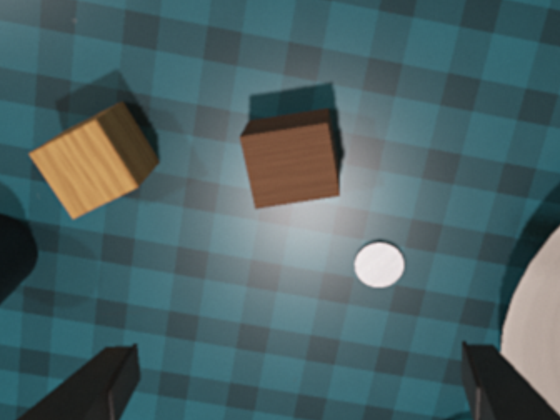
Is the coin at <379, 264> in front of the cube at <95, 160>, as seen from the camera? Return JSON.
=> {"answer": false}
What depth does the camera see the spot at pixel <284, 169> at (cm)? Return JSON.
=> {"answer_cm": 23.2}
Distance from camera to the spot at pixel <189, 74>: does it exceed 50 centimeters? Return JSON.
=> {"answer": false}
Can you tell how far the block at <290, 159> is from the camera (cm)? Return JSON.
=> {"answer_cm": 23.0}
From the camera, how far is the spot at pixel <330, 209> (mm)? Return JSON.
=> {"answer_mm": 261}
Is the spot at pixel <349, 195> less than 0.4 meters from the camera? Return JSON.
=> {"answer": true}
